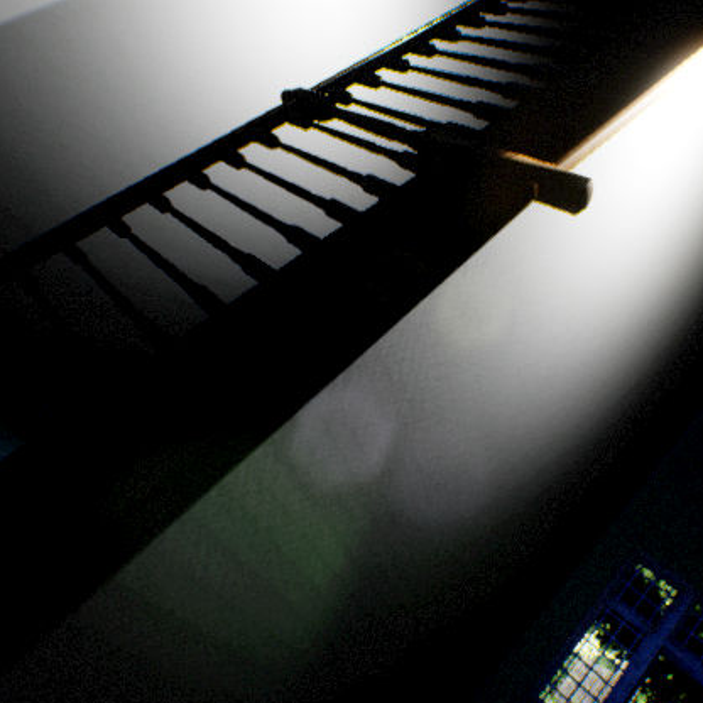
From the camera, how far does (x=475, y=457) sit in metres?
2.47

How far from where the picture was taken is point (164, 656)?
1680 millimetres

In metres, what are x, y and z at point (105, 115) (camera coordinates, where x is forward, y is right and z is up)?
(4.17, -1.72, 1.68)

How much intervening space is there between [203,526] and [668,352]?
371 centimetres

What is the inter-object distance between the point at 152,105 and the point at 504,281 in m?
3.50

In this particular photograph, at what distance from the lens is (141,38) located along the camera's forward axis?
408cm

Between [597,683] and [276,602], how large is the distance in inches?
1754

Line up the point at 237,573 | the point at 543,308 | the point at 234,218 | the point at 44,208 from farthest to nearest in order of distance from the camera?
the point at 234,218 > the point at 44,208 > the point at 543,308 > the point at 237,573

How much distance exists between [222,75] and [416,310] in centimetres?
370

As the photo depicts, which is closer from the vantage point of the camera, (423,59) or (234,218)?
(234,218)

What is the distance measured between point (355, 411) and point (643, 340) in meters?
2.49

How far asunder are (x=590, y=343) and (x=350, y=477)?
162 centimetres

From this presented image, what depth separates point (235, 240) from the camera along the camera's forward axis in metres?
5.26

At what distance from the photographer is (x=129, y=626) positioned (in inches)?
60.0

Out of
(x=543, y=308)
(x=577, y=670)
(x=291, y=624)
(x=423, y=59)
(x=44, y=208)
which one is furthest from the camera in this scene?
(x=577, y=670)

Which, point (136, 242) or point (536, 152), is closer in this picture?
point (536, 152)

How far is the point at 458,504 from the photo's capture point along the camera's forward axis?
102 inches

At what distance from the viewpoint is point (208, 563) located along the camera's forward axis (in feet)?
5.28

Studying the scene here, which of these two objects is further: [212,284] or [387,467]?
[212,284]

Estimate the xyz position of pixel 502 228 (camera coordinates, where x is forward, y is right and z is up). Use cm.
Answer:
(177, 51, 41)

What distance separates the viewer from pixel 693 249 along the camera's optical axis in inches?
124

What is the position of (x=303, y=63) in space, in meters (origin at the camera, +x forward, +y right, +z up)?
(4.87, -0.38, 2.50)

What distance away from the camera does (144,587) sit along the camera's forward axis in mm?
1491
